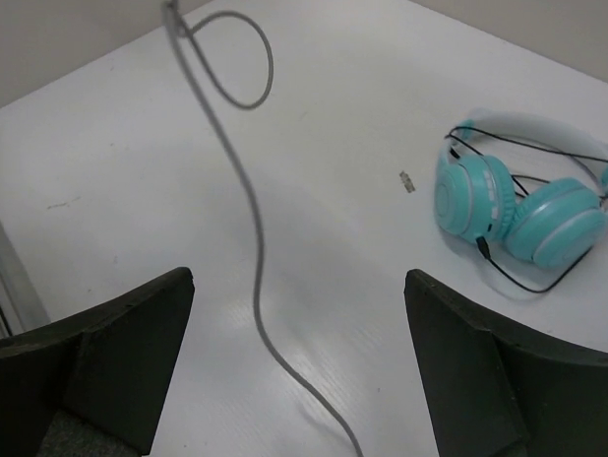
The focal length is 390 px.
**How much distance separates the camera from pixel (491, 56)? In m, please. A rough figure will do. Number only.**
0.55

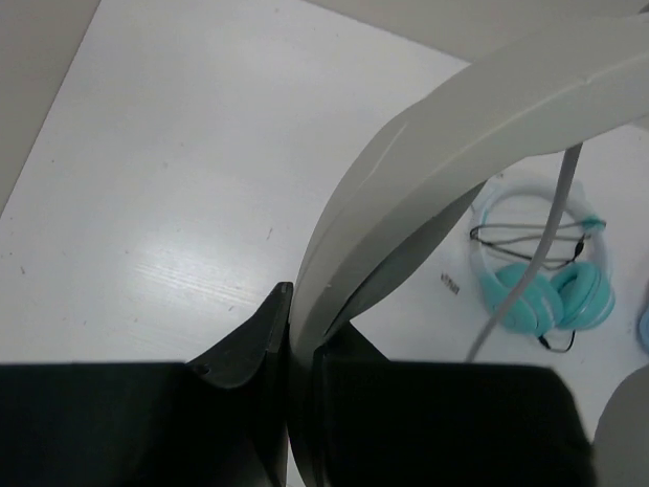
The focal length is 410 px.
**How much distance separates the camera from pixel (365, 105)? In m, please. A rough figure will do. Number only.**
0.55

